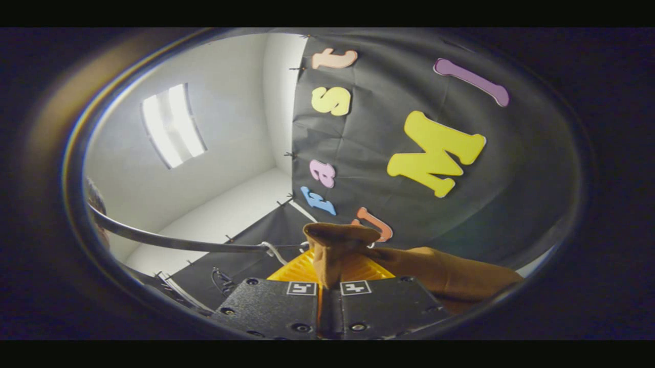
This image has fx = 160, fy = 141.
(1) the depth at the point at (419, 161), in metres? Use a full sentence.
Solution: From the viewpoint of this photo, the point at (419, 161) is 0.501 m away.
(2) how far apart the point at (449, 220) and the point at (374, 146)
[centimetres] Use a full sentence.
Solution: The straight-line distance between the point at (449, 220) and the point at (374, 146) is 53.5 cm.
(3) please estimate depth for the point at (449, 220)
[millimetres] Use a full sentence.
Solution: The distance from the camera to the point at (449, 220) is 551 mm.
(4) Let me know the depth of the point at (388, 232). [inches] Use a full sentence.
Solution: Relative to the camera, the point at (388, 232) sits at a depth of 35.3 in.
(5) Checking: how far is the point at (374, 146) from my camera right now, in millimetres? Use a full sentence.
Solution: In this image, the depth of the point at (374, 146) is roughly 593 mm.
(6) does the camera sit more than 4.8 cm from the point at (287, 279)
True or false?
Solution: true
